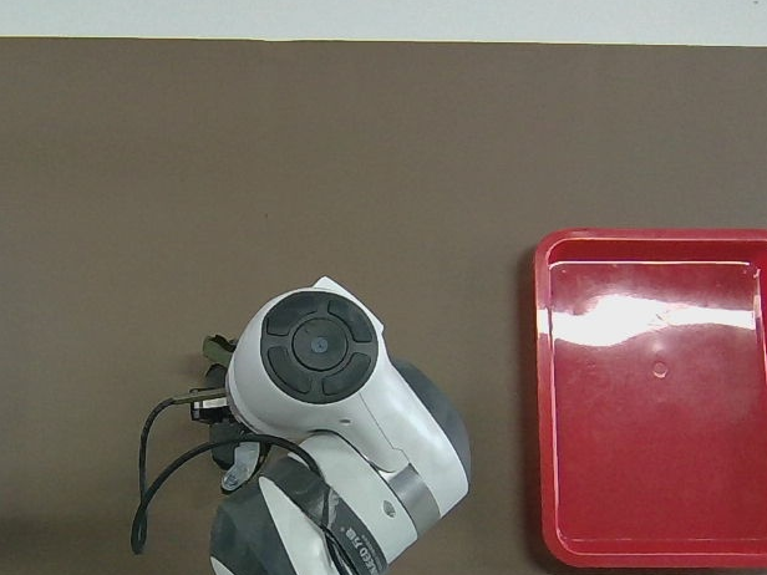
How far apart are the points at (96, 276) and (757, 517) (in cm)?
70.4
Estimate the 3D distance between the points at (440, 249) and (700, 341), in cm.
27.6
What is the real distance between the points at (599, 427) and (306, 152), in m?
0.408
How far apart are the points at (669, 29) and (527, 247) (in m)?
0.288
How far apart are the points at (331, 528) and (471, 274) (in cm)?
45.9
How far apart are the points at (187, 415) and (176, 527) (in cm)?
11.2
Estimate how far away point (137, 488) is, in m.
0.827
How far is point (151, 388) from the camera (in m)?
0.865
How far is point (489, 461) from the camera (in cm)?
84.9
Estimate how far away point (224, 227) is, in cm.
88.1
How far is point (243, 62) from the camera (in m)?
0.897
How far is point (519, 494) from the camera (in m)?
0.847
